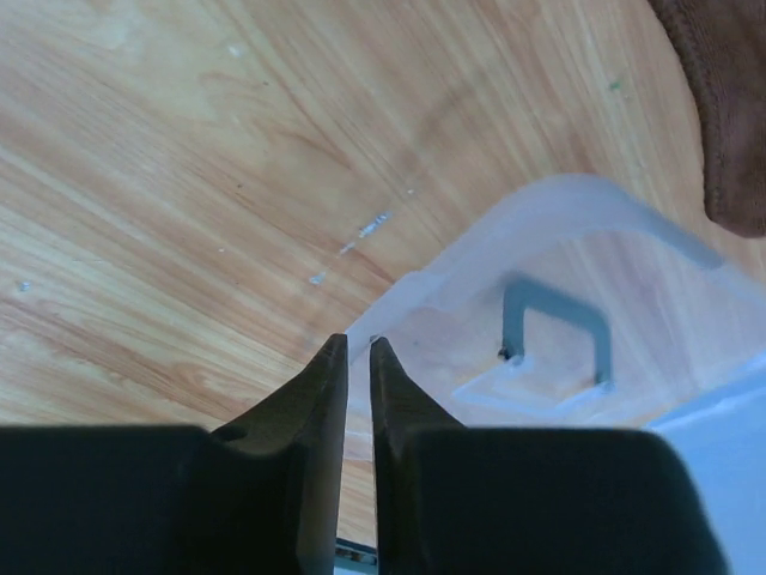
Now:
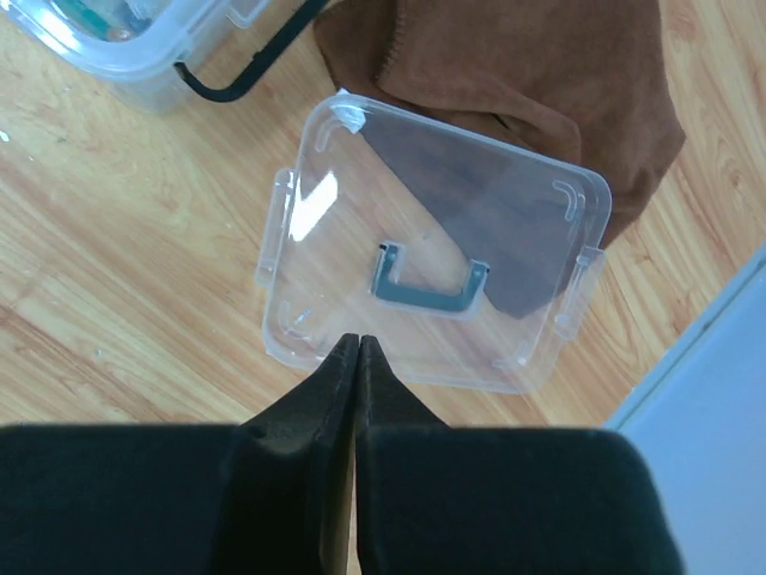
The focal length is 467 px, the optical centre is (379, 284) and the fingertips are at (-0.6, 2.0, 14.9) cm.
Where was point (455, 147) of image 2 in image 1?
out of view
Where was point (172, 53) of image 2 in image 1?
out of view
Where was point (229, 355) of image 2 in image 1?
[249, 285]
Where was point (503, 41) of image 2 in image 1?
out of view
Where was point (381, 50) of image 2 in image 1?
out of view
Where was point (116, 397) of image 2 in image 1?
[75, 346]
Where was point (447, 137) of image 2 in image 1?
out of view
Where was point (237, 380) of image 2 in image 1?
[264, 319]
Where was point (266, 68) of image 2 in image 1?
out of view
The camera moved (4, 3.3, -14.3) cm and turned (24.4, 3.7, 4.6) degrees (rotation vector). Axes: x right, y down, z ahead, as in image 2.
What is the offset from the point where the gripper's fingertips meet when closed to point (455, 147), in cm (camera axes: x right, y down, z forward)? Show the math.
Same point in image 1: out of view, so can't triangulate
Estimated depth ~ 31.9 cm
Right of the camera = (x - centre x) * depth / focal length = (455 - 379) * 31.9 / 467 = 5.2 cm
Down from the camera = (y - centre y) * depth / focal length = (147 - 284) * 31.9 / 467 = -9.4 cm
From the fingertips = (right, down, depth) - fingertips = (5.2, -9.4, 31.9) - (-0.6, 2.0, 14.9) = (5.8, -11.4, 17.0) cm
Between the fingers? no
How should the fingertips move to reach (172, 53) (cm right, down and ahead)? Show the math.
Same point in image 1: out of view, so can't triangulate
Estimated depth ~ 15.6 cm
Right of the camera = (x - centre x) * depth / focal length = (172 - 379) * 15.6 / 467 = -6.9 cm
Down from the camera = (y - centre y) * depth / focal length = (53 - 284) * 15.6 / 467 = -7.7 cm
From the fingertips = (right, down, depth) - fingertips = (-6.9, -7.7, 15.6) - (-0.6, 2.0, 14.9) = (-6.3, -9.7, 0.7) cm
Between the fingers? no
